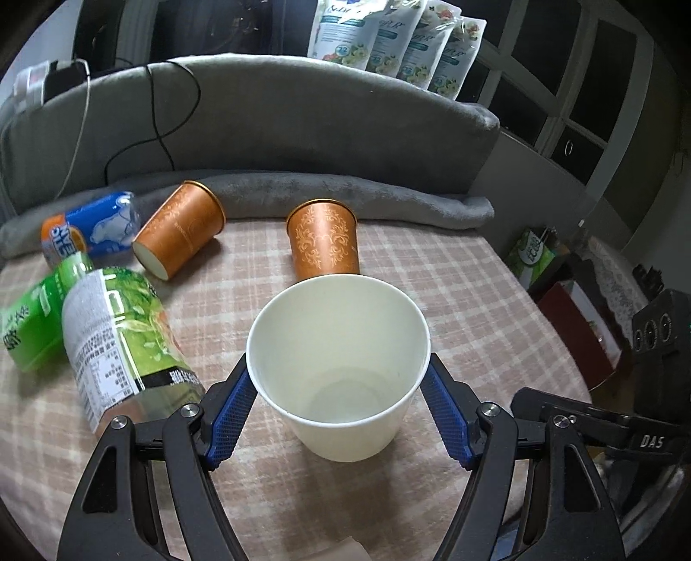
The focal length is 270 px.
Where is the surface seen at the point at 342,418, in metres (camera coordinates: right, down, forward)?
(0.001, 0.084, 0.155)

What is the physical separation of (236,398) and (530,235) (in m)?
0.750

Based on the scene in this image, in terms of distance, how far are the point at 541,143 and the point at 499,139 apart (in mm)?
1567

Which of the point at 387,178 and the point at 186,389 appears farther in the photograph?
the point at 387,178

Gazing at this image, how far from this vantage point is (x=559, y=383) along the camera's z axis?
23.9 centimetres

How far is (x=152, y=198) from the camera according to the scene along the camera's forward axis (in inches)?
9.70

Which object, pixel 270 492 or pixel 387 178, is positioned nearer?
pixel 270 492

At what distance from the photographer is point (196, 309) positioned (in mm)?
215

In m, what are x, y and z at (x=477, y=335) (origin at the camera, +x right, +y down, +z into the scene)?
(0.154, 0.055, 0.268)

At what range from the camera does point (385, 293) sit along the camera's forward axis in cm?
12.7

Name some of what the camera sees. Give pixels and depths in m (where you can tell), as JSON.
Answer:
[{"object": "plaid cloth", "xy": [454, 302], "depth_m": 0.297}, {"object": "white cup", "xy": [341, 367], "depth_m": 0.163}, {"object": "green bottle", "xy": [112, 341]}, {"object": "grey cushion", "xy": [302, 130], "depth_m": 0.291}, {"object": "blue can", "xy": [91, 229]}]

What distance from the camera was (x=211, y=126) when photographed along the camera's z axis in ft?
0.811

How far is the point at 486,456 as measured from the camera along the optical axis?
5.2cm

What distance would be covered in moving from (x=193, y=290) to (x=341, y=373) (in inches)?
6.45

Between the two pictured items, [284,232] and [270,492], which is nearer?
[270,492]

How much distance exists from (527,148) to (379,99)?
0.356 meters

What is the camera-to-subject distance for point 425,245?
364 millimetres

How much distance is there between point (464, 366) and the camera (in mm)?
235
